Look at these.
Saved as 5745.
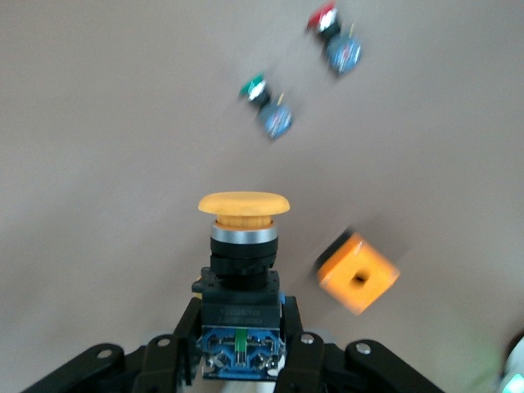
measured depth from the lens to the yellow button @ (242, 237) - 13.7 centimeters
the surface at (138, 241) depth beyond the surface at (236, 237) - 35.7 centimeters
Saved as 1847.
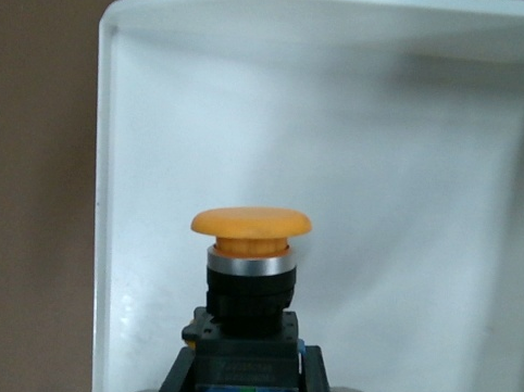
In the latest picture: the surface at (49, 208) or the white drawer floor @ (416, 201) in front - the white drawer floor @ (416, 201)
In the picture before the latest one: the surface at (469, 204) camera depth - 46.8 centimeters
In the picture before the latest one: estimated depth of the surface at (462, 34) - 40.7 centimeters
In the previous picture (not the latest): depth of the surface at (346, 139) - 44.6 centimeters
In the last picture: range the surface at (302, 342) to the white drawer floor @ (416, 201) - 11.6 centimeters
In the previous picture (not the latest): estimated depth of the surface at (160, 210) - 48.0 centimeters
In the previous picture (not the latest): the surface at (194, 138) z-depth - 45.0 centimeters
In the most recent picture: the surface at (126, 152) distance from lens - 22.2 centimeters
